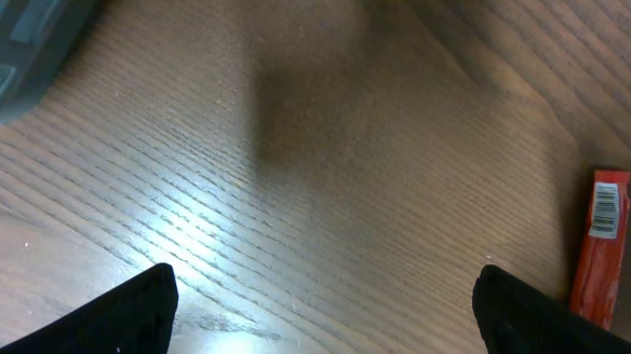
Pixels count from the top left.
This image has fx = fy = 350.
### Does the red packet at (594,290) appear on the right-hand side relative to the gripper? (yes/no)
Yes.

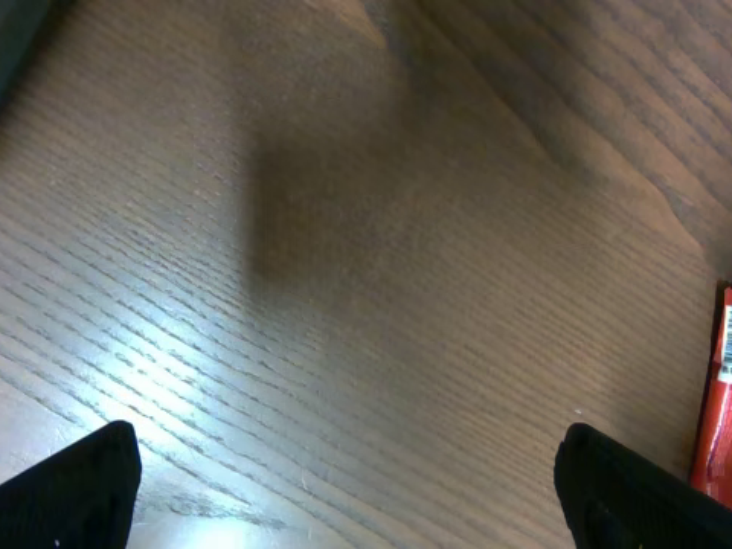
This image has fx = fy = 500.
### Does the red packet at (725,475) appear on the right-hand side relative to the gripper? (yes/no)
Yes.

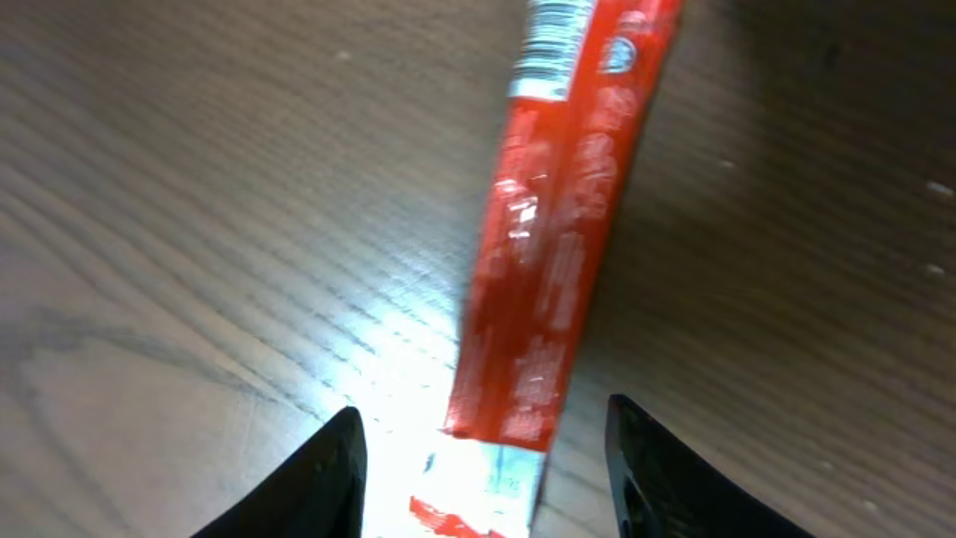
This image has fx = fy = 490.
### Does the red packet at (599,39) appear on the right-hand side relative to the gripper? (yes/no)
Yes.

